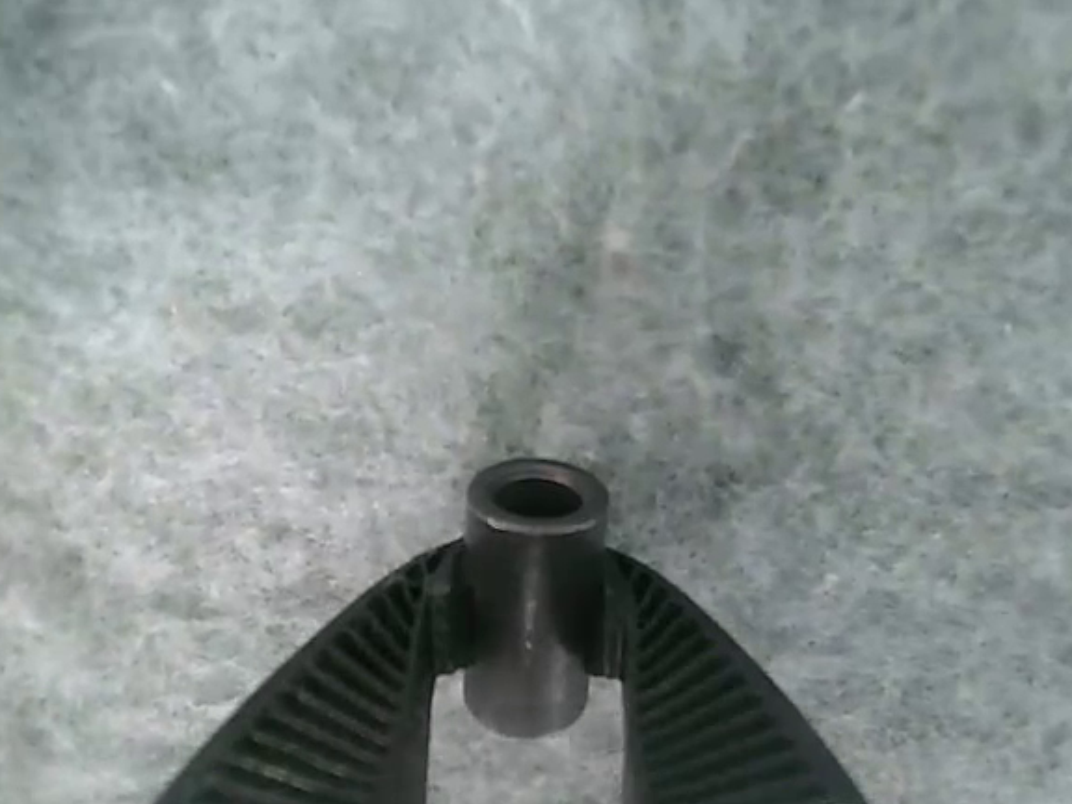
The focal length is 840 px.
length of the dark sleeve:
39mm.
the dark sleeve distance from lens:
106mm.
the dark sleeve est. width:
21mm.
